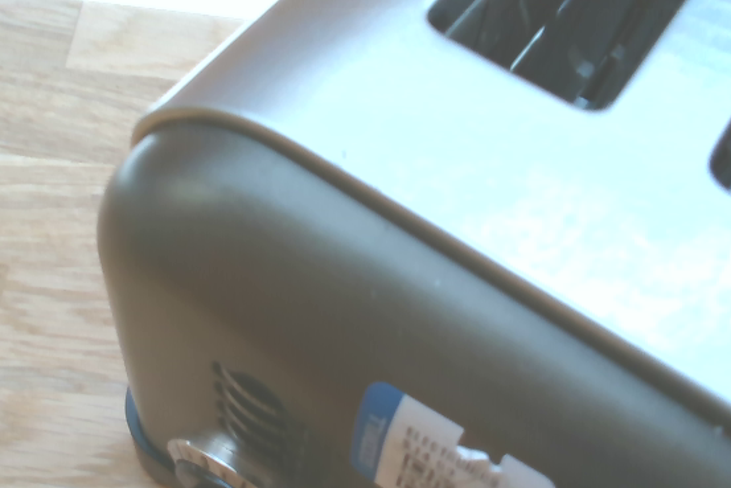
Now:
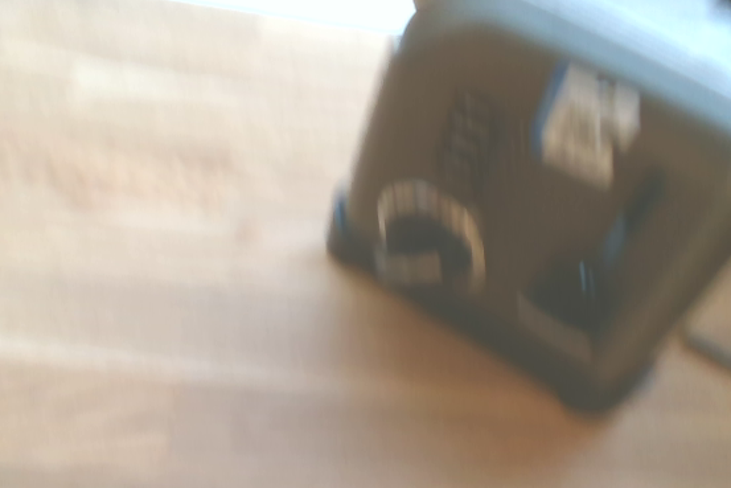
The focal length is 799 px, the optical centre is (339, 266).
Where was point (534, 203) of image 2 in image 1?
out of view
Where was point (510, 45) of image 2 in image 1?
[289, 327]
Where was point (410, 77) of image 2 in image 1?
[143, 325]
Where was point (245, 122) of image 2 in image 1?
[32, 237]
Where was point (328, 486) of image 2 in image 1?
out of view
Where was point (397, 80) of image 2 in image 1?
[127, 320]
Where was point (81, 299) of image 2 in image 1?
out of view
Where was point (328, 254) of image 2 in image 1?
[140, 461]
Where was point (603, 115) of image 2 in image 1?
out of view
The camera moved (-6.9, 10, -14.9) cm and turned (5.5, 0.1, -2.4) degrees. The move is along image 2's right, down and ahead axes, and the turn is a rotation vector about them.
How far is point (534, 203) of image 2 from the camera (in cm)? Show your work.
Same point in image 1: out of view, so can't triangulate
Depth by eye ≈ 31.4 cm
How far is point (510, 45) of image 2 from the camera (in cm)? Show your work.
Same point in image 1: (289, 327)
Lens distortion: small
Corrected for the turn = (289, 327) rotated by (-5.5, -0.1, 2.4) degrees = (283, 403)
Shift in y = 403 - 45 = 358 px
Pixels from centre = 403 - 266 = 137 px
Depth = (focal length × move down - pixels from centre × move ahead) / shift = (799 × 10 - 137 × (-14.9)) / 358 = (7990 - (-2041.3)) / 358 = 10031.3 / 358 = 28.0 cm
